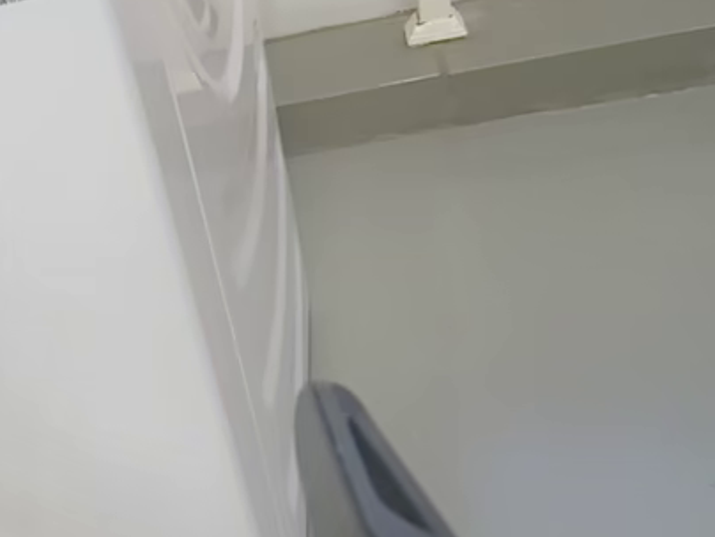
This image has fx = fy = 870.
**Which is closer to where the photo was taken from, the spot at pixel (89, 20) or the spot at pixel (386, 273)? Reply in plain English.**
Between the spot at pixel (386, 273) and the spot at pixel (89, 20), the nearer to the camera turns out to be the spot at pixel (89, 20).

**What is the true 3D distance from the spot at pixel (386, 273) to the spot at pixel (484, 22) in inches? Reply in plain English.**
Between the spot at pixel (386, 273) and the spot at pixel (484, 22), the distance is 15.7 inches.

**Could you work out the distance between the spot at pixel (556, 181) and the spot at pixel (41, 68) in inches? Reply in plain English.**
Straight-line distance, the spot at pixel (556, 181) to the spot at pixel (41, 68): 29.2 inches.

